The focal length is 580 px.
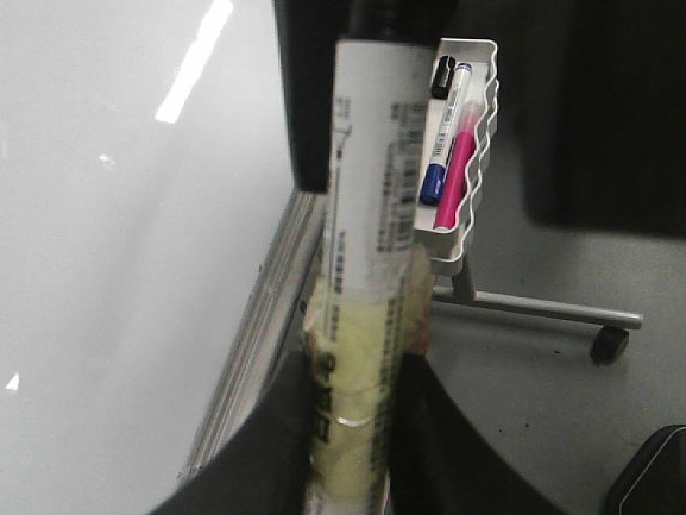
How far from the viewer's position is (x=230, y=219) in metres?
0.236

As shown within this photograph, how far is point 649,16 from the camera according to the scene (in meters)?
0.085

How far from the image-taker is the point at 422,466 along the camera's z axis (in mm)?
79

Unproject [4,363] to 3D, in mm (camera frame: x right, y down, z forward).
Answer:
(-104, 32, 186)

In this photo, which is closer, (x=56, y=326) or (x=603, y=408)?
(x=56, y=326)

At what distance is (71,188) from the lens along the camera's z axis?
205 millimetres

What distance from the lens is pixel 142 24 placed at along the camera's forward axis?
8.95 inches

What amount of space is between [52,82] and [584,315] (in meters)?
1.002

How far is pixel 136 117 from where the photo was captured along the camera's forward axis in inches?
8.69

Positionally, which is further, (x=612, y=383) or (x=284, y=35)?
(x=612, y=383)

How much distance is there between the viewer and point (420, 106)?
0.291ft

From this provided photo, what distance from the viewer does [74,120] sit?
0.683ft

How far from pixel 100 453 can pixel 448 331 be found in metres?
1.001

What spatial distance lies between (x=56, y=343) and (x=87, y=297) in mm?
17

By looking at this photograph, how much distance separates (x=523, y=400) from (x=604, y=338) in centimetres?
18.2

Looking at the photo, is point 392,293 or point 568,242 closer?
point 392,293

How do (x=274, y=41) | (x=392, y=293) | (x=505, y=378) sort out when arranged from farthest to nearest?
(x=505, y=378) → (x=274, y=41) → (x=392, y=293)

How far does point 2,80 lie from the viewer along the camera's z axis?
197mm

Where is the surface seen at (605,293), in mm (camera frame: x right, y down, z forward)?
(502, 68, 1120)

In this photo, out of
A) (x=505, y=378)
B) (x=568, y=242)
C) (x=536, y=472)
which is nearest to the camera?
(x=536, y=472)

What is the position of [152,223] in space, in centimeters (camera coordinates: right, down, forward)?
(-7.0, -1.3, 21.9)

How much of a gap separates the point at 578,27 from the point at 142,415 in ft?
0.589
